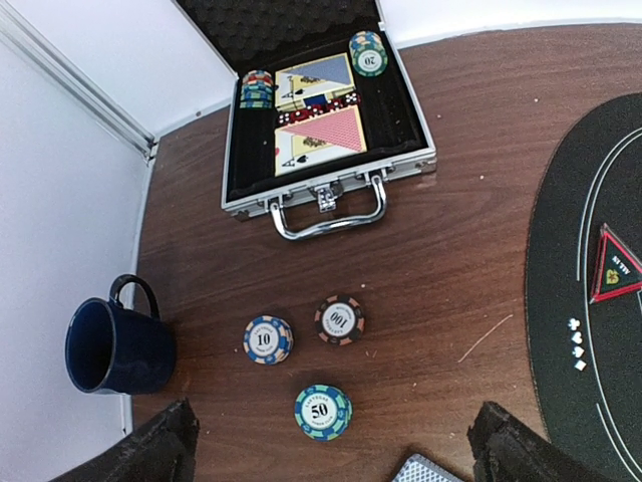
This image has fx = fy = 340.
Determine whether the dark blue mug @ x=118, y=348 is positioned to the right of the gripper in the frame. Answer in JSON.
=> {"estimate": false}
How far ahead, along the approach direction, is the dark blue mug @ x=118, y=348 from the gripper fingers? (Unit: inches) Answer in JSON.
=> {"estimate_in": 4.6}
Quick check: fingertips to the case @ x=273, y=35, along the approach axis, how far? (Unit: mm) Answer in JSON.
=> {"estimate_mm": 366}
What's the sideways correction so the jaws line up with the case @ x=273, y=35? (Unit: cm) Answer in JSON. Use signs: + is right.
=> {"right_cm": -7.4}
